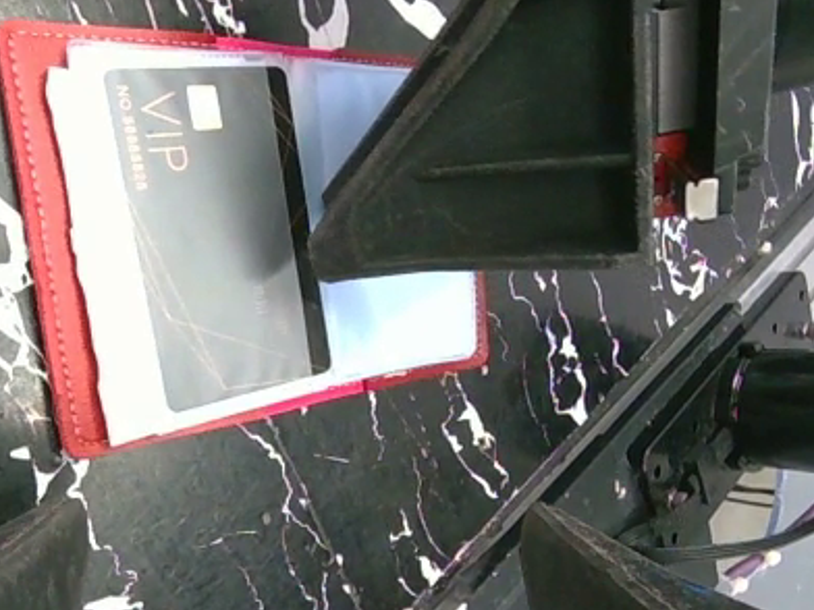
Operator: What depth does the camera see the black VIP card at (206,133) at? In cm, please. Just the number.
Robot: 21.0
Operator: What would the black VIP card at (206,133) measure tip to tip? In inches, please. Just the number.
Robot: 3.3
